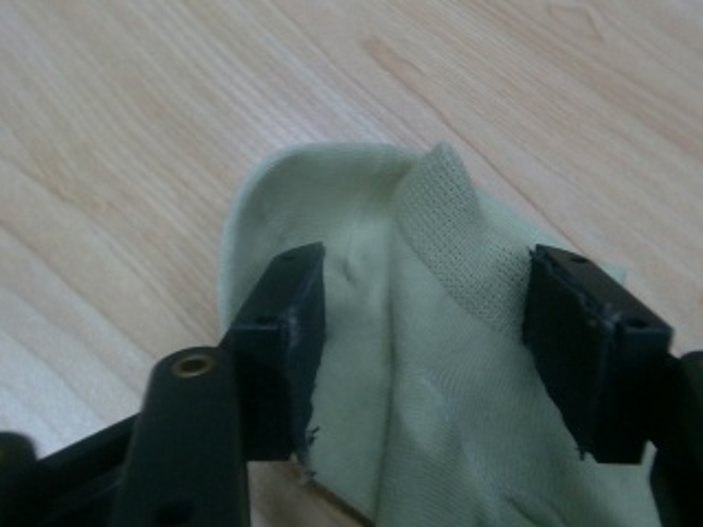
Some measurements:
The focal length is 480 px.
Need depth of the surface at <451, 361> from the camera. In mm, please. 91mm
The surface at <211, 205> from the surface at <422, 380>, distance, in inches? 2.7in
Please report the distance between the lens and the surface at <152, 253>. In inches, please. 4.6in
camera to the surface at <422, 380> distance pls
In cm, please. 9.0cm
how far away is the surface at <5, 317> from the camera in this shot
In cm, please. 11.1cm
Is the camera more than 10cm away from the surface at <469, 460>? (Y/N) N
